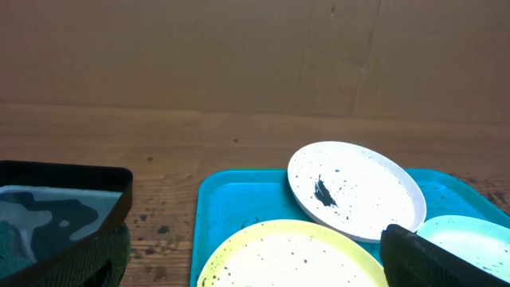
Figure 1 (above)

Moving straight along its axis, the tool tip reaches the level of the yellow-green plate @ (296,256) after 12.6 cm.
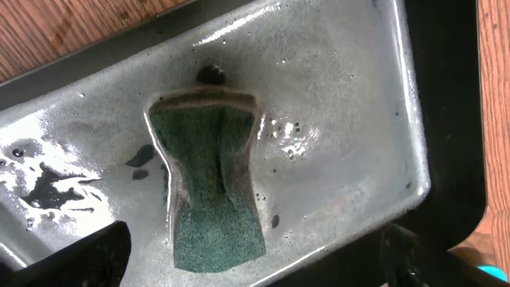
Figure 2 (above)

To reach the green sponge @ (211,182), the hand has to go left.
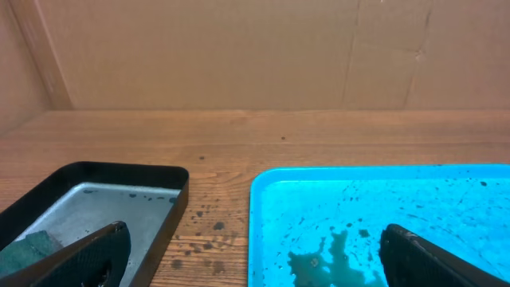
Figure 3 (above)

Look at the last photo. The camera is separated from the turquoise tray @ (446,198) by 33.7 cm.
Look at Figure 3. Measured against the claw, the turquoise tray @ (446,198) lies right.
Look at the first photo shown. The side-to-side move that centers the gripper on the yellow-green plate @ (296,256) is 4.4 cm to the right.
